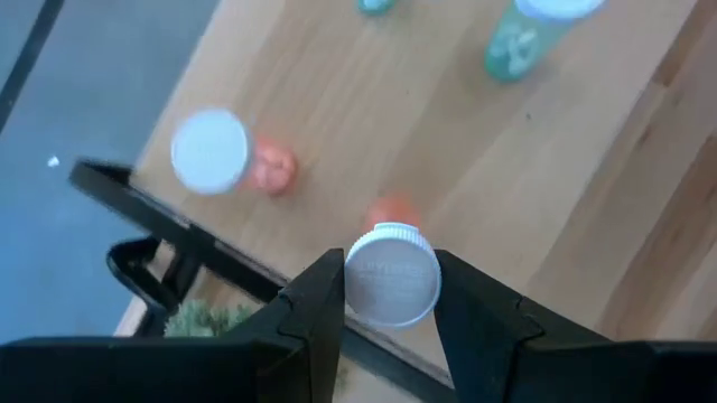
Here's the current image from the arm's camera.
<question>Viewing this photo on a small screen that starts at the top and scrolls down, which of the white cap at pixel <213, 144> or the pale green medicine bottle at pixel <536, 22> comes into view first?</question>
<answer>the pale green medicine bottle</answer>
<question>If the pale green medicine bottle at pixel <536, 22> were packed so it is in the same image column as the white cap at pixel <213, 144>, would that mean pushing it left?</question>
<answer>yes</answer>
<question>Between the claim that the white cap at pixel <213, 144> is further left than the pale green medicine bottle at pixel <536, 22> and the claim that the pale green medicine bottle at pixel <536, 22> is further left than the white cap at pixel <213, 144>, which is mistaken, the first claim or the second claim?</question>
<answer>the second claim</answer>
<question>With y pointing up, when moving the mouse from the white cap at pixel <213, 144> to the pale green medicine bottle at pixel <536, 22>, is the vertical offset negative or positive?</question>
<answer>positive</answer>
